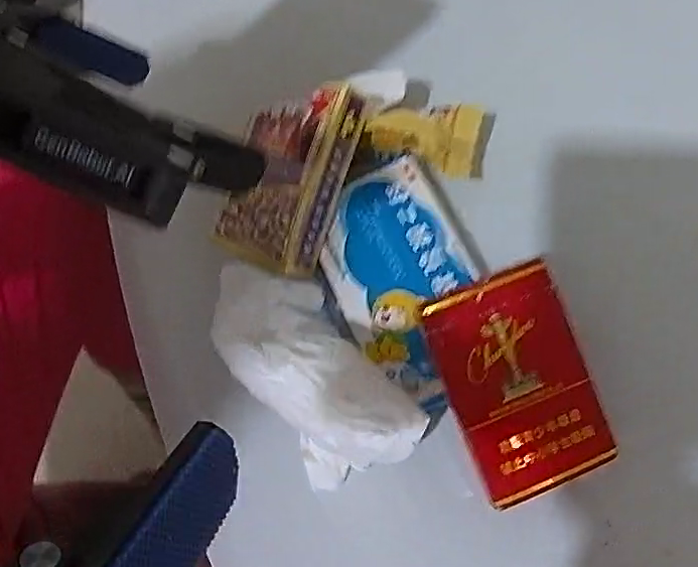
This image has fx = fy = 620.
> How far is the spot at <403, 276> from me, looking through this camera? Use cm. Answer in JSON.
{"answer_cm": 27.3}
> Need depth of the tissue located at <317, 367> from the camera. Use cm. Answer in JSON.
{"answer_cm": 22.9}
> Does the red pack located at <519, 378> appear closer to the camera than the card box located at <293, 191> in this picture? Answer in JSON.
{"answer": true}
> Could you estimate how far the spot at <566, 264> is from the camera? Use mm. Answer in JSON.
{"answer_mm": 281}
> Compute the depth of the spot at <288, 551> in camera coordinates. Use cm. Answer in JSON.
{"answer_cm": 26.6}
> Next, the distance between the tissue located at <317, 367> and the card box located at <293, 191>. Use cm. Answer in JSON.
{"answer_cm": 8.7}
